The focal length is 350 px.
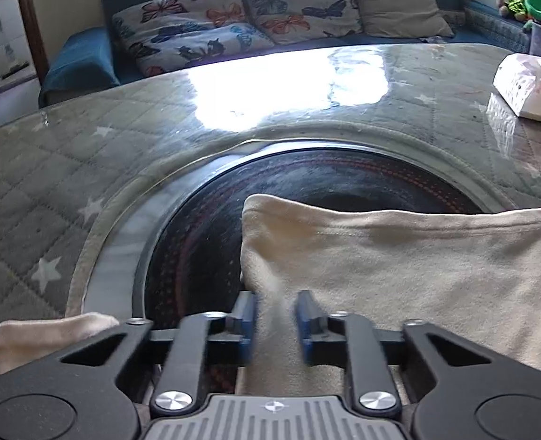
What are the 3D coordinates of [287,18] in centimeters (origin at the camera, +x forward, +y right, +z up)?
(151.9, 8.2, 99.1)

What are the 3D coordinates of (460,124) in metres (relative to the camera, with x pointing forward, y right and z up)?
(0.300, 0.187, 0.093)

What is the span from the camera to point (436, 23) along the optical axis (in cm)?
167.2

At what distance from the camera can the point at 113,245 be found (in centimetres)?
20.7

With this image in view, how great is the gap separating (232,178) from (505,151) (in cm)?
24.8

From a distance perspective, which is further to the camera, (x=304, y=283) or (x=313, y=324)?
(x=304, y=283)

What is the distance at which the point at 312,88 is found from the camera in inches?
13.95

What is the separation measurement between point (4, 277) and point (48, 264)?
3.8cm

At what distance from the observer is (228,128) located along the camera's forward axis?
297 millimetres

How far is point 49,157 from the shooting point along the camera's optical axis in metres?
0.28

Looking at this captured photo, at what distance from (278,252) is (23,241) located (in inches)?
7.22

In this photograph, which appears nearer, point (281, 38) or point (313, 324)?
point (313, 324)

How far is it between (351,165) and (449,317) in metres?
0.14

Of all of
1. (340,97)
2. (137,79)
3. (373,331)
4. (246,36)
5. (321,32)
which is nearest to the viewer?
(373,331)

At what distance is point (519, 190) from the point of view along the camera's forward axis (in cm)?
22.9

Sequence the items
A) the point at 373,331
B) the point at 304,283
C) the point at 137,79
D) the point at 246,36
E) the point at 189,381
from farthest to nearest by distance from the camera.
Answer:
the point at 246,36 > the point at 137,79 > the point at 304,283 > the point at 373,331 > the point at 189,381

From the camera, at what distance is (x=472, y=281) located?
0.17 m

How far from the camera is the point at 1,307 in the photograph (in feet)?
0.55

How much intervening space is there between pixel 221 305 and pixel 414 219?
4.79 inches

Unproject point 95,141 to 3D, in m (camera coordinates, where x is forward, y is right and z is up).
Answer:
(0.297, -0.166, 0.073)

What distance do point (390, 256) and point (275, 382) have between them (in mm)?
92

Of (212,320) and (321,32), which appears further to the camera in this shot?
(321,32)

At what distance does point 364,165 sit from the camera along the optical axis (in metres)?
0.26
